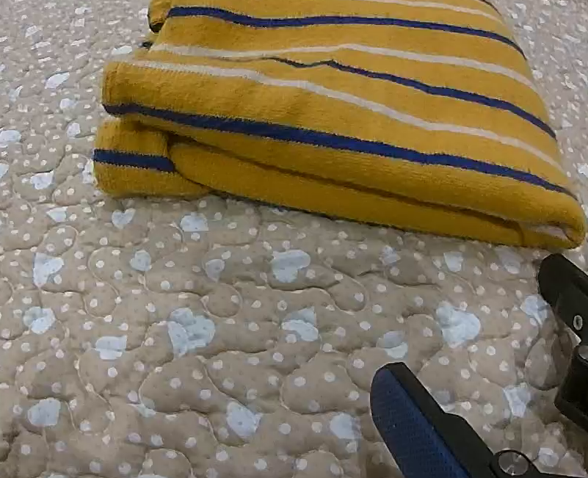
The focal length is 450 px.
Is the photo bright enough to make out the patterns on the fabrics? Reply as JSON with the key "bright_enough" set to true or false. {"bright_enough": true}
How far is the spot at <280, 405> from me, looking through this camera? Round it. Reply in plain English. 5 inches or so.
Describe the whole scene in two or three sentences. A folded yellow cloth with dark blue and whitish stripes lies on a beige quilted cover patterned with pale hearts and dots. Dark gripper fingers reach in from the lower right, and they are not holding the cloth.
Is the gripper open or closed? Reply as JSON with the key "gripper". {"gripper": "open"}
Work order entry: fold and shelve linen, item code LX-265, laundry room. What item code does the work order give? The work order gives the item code LX-265.
